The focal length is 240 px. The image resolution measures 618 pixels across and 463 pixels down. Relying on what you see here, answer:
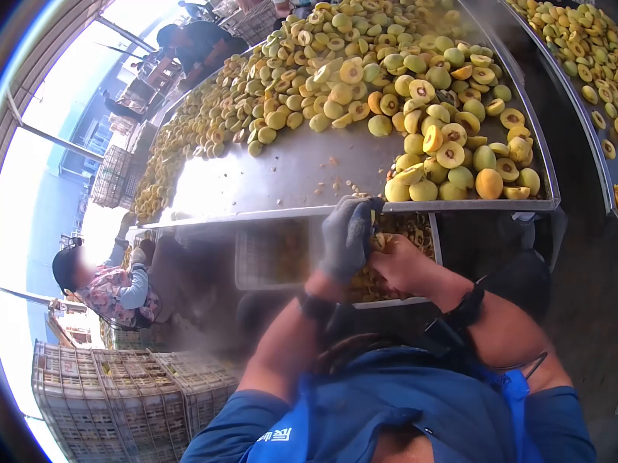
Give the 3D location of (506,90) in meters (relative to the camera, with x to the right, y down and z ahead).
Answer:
(0.496, -0.379, 0.370)

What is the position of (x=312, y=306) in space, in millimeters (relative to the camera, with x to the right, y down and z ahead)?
(4, 116, 359)

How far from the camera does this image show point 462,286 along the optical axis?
27.2 centimetres

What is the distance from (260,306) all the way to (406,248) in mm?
382

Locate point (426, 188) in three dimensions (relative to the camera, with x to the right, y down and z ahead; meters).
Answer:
(0.243, -0.092, 0.447)

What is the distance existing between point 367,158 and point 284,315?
40.9cm

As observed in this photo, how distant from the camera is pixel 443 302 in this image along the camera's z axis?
28.5cm

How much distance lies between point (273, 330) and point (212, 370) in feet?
2.260

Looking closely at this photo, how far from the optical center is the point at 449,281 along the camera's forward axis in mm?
279

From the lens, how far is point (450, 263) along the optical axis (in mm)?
634

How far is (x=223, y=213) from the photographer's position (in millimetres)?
794

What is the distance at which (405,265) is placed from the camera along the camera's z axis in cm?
31.2

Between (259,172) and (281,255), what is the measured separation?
0.411 metres

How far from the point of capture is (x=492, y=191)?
34.5 centimetres

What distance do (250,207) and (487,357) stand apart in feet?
2.297

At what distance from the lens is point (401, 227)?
2.393 feet

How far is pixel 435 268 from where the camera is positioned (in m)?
0.296

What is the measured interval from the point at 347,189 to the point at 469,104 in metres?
0.376
